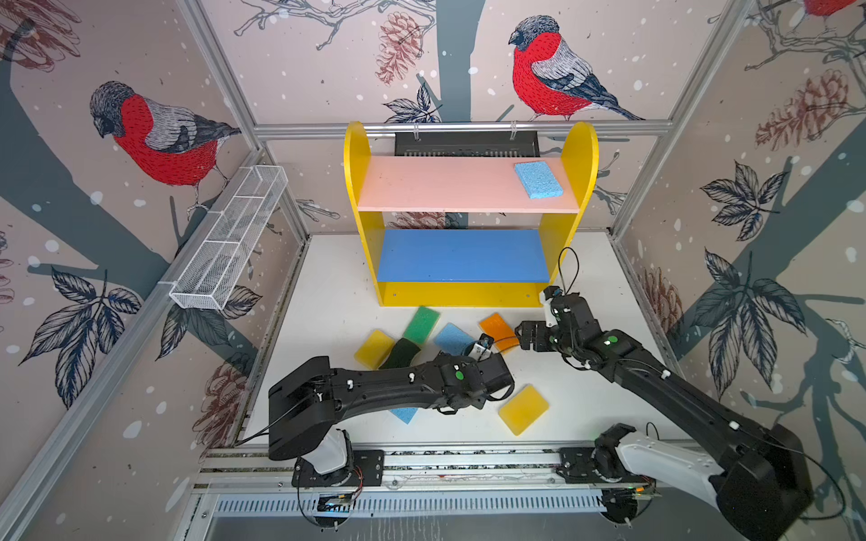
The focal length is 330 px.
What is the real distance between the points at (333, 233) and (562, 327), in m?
0.94
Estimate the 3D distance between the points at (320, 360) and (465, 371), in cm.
26.8
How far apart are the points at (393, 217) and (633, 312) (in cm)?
87.4
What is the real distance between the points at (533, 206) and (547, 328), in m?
0.28
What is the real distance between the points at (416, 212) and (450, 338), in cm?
50.4
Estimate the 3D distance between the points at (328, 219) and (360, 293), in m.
0.34
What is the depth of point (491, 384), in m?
0.60
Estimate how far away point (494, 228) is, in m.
1.29
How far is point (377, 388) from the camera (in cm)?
46.9
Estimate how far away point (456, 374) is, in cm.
55.5
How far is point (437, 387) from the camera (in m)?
0.52
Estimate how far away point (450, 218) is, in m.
1.24
